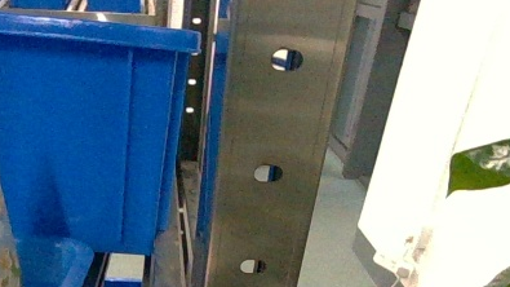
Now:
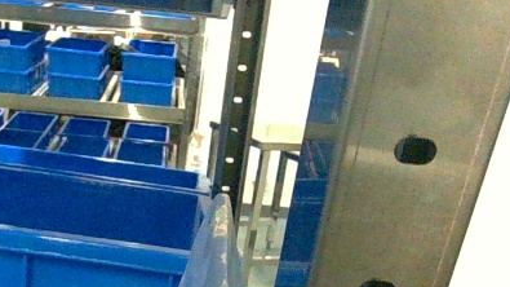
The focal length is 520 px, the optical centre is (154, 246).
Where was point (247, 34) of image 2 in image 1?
out of view
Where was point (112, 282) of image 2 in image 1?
[72, 63]
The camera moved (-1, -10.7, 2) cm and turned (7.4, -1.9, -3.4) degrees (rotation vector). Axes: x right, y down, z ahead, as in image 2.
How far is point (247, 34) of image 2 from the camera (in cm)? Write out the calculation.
In image 1: out of view, so can't triangulate
Depth by eye ≈ 76.8 cm
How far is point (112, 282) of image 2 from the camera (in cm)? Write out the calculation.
In image 1: (72, 63)
Lens distortion: small
Corrected for the turn = (72, 63) rotated by (-7.4, 1.9, 3.4) degrees = (101, 132)
Disparity in y = 132 - 282 = -150 px
Pixels from centre = 132 - 246 = -114 px
Depth = (focal length * move down - pixels from centre * move ahead) / disparity = (520 * (-10.7) - (-114) * 2) / (-150) = (-5564 - (-228)) / (-150) = -5336 / (-150) = 35.6 cm
